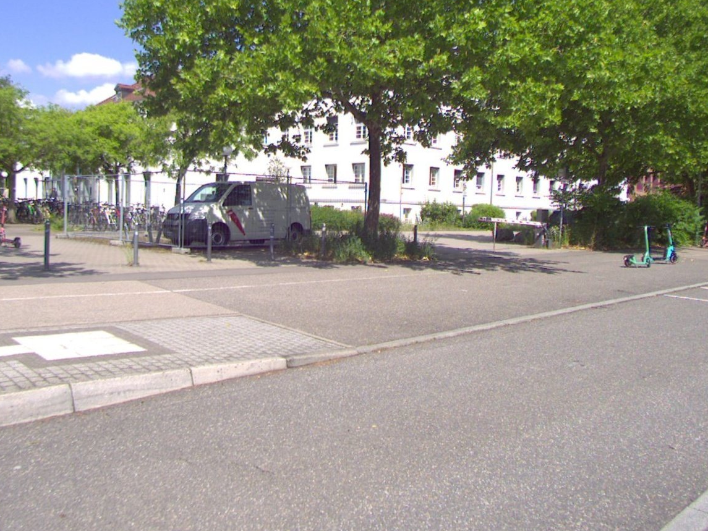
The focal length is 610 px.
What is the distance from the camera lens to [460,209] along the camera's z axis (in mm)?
45490

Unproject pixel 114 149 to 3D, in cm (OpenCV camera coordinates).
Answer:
(-1338, -619, 3256)

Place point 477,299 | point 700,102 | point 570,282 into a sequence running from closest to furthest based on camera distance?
point 477,299 < point 570,282 < point 700,102

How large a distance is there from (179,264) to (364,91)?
7182 millimetres

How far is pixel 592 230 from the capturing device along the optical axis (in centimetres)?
2505

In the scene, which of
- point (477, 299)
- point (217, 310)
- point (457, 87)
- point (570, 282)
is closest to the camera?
point (217, 310)

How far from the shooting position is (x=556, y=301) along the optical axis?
1057 centimetres

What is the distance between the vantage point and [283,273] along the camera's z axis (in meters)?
11.7

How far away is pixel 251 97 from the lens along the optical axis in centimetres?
1168

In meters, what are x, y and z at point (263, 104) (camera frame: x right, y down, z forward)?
(-2.08, -3.54, 13.69)

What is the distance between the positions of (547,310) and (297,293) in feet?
12.2

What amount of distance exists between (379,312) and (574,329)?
8.12 ft

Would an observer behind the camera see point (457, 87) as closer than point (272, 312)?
No

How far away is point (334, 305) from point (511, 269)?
7545 mm

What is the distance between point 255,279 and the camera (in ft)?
34.8

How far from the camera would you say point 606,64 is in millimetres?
12486

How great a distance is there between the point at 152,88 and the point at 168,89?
405 millimetres

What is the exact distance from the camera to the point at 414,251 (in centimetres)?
1663

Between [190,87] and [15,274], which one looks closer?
[15,274]

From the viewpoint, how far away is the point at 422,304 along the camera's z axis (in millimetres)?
9248

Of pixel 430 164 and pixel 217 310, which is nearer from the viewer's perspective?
pixel 217 310

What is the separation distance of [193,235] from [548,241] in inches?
545

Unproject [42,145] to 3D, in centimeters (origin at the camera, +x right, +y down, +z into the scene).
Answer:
(-1480, -545, 2730)
